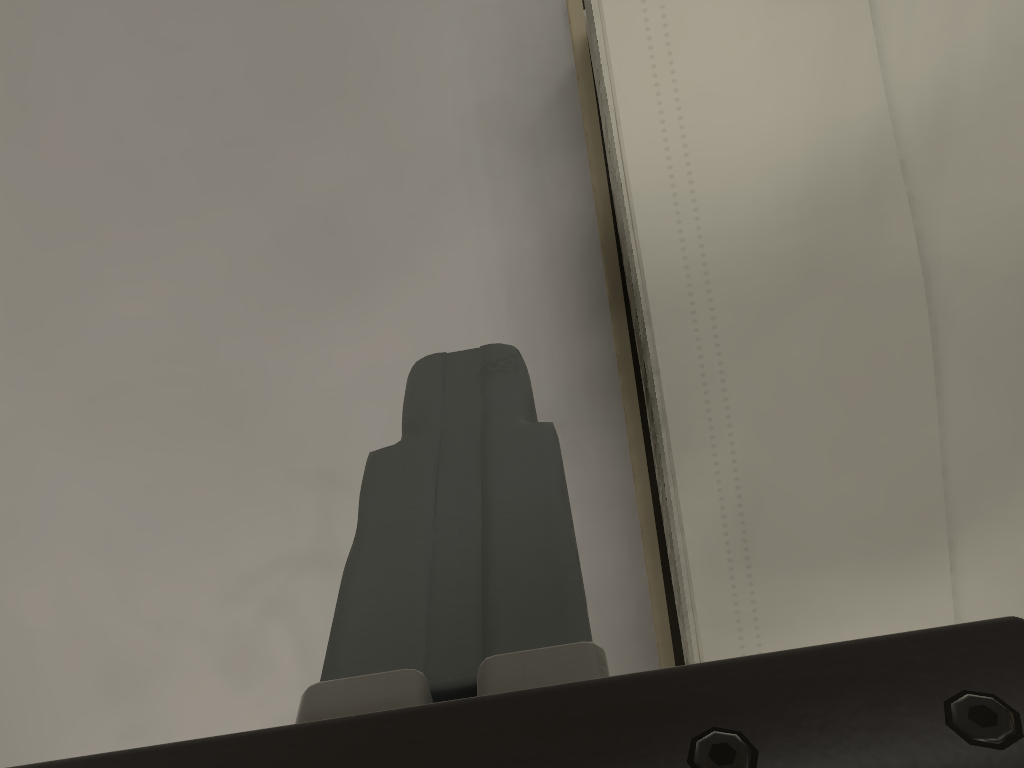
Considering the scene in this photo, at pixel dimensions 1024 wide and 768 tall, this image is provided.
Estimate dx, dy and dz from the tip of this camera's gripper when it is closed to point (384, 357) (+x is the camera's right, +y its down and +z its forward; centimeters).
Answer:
(-2.8, -1.3, 7.1)

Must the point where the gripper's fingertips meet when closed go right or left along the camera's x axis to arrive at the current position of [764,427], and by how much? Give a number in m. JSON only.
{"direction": "right", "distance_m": 0.056}

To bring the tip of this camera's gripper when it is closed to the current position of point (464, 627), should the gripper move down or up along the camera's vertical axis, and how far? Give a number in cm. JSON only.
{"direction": "down", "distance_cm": 2.0}

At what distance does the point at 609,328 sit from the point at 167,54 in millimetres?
140

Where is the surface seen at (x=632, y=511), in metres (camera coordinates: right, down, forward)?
(0.032, 0.034, 0.220)

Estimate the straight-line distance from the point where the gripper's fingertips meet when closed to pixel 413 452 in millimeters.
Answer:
37

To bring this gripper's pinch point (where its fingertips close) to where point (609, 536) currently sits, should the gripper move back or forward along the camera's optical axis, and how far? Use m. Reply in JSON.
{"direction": "forward", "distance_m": 0.068}

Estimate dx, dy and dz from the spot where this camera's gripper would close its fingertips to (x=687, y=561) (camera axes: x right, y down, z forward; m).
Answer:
(0.042, 0.031, 0.017)

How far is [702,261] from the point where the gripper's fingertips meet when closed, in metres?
0.05

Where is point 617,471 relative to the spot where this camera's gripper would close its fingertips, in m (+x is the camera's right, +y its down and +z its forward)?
(0.034, 0.017, 0.067)

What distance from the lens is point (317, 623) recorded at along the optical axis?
0.23m

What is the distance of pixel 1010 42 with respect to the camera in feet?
0.51

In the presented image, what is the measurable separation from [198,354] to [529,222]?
0.322 feet

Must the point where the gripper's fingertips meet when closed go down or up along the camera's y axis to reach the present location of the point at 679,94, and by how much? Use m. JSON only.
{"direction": "up", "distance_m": 0.062}

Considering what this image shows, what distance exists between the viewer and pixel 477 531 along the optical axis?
3.96 inches

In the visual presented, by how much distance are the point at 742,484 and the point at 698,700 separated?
0.361 feet

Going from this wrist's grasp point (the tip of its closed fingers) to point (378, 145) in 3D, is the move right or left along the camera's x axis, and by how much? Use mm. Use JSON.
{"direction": "left", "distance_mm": 29}

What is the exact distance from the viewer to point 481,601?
0.295ft

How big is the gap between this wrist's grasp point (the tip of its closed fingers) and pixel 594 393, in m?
0.07

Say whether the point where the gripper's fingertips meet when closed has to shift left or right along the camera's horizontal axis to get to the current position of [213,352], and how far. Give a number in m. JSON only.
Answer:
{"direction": "left", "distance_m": 0.076}
